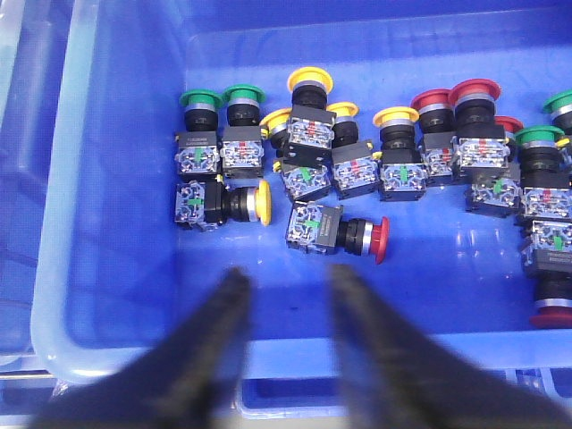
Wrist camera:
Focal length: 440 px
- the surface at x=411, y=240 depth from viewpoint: 36 cm
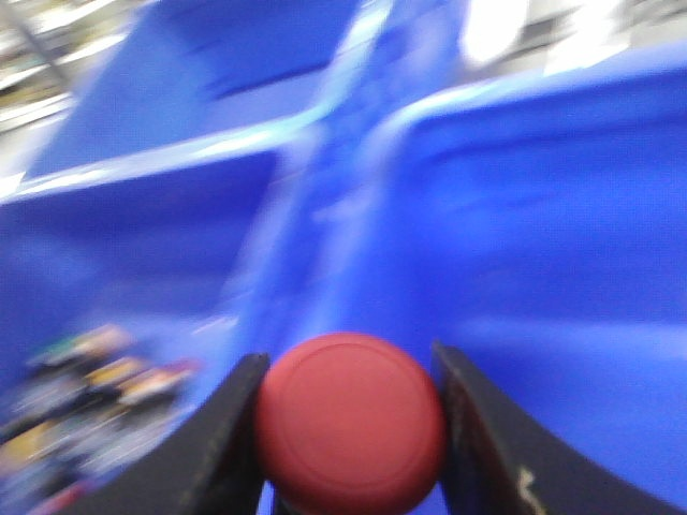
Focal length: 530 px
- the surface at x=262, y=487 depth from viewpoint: 10 cm
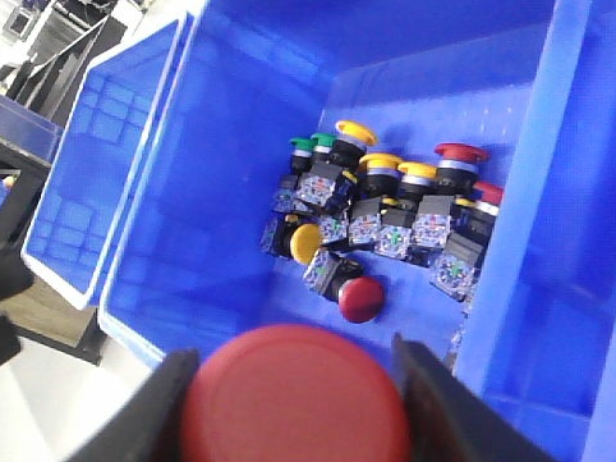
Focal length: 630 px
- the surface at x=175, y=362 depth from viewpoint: 11 cm
